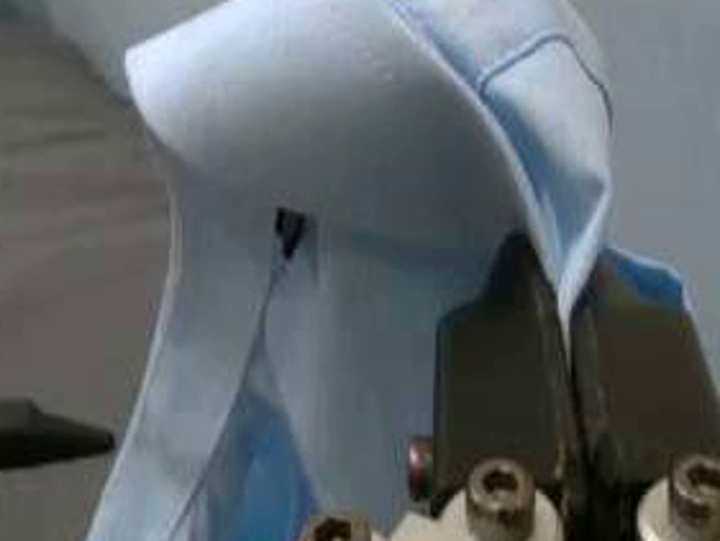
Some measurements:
The spot at (x=626, y=44) appears at a camera distance of 608 millimetres.
For the spot at (x=390, y=93) versus the spot at (x=518, y=385), the deeper object is the spot at (x=390, y=93).
A string stretched from the spot at (x=518, y=3) to the spot at (x=572, y=311) would measure 41 millimetres.
Measured from the camera, the spot at (x=572, y=311) sits behind the spot at (x=644, y=462) by 28 millimetres.
